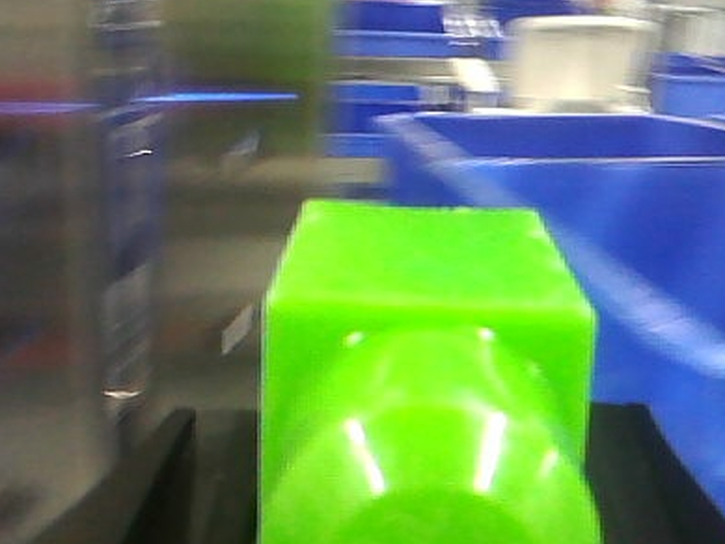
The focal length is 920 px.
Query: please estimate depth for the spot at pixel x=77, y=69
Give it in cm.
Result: 21.7 centimeters
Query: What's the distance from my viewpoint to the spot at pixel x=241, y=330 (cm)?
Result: 25.3 centimeters
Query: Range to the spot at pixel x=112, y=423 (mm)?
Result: 251 millimeters
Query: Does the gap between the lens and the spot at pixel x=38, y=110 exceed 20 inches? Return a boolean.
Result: false
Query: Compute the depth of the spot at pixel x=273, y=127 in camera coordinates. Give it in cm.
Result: 23.3 centimeters
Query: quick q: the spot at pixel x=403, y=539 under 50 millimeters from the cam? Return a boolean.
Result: false
